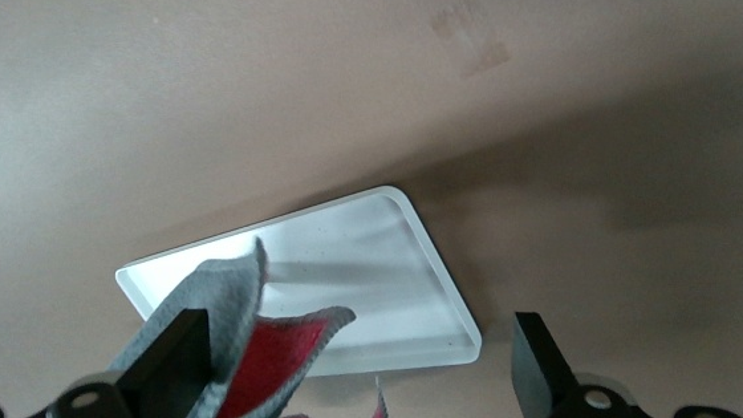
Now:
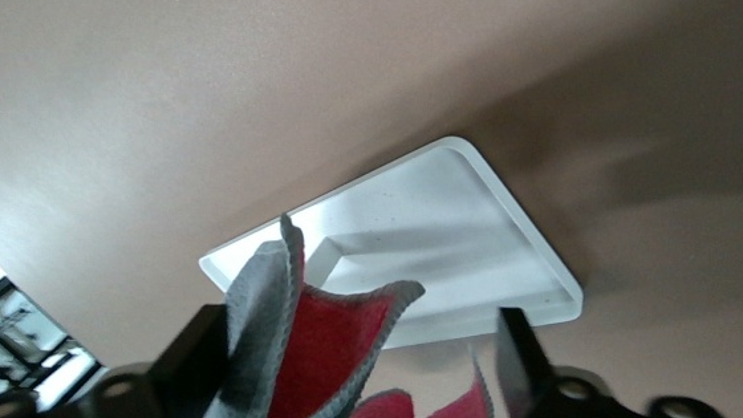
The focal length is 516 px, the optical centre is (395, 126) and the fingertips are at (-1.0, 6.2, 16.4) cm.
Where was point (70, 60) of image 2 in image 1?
[25, 55]
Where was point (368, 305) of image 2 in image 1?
[300, 327]
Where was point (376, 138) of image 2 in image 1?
[320, 178]
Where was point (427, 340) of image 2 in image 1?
[337, 372]
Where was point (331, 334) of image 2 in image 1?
[258, 352]
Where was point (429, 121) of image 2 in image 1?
[371, 170]
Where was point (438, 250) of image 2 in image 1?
[359, 286]
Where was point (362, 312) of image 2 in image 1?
[294, 333]
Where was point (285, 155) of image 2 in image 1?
[230, 181]
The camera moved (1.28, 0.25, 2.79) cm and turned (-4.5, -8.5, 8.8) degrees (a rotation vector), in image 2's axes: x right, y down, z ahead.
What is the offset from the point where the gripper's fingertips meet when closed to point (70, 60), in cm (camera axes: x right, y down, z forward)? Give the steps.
Same point in image 1: (25, 55)
Lens distortion: small
Without the rotation = (25, 55) rotated by (4.5, 8.5, -8.8) degrees = (119, 69)
Parallax in x = 119 − 70 = 49 px
Pixels from centre = 119 − 395 = -276 px
Depth = (focal length × move right − pixels from centre × move ahead) / parallax = (516 × 1.28 − (-276) × 2.79) / 49 = (660.48 − (-770.04)) / 49 = 1430.52 / 49 = 29.2 cm
Right of the camera ≈ -18.6 cm
Down from the camera ≈ -3.8 cm
Offset = (right, down, depth) − fingertips = (-18.6, -3.8, 29.2) − (-1.0, 6.2, 16.4) = (-17.6, -10.0, 12.8) cm
Between the fingers? no
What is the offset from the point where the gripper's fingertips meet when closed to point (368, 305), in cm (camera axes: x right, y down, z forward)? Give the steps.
Same point in image 1: (300, 327)
Lens distortion: small
Without the rotation = (300, 327) rotated by (4.5, 8.5, -8.8) degrees = (406, 286)
Parallax in x = 406 − 368 = 38 px
Pixels from centre = 406 − 395 = 11 px
Depth = (focal length × move right − pixels from centre × move ahead) / parallax = (516 × 1.28 − 11 × 2.79) / 38 = (660.48 − 30.69) / 38 = 629.79 / 38 = 16.6 cm
Right of the camera = (x − centre x) × depth / focal length = (368 − 395) × 16.6 / 516 = -0.9 cm
Down from the camera = (y − centre y) × depth / focal length = (305 − 126) × 16.6 / 516 = 5.8 cm
Offset = (right, down, depth) − fingertips = (-0.9, 5.8, 16.6) − (-1.0, 6.2, 16.4) = (0.1, -0.4, 0.2) cm
Between the fingers? yes
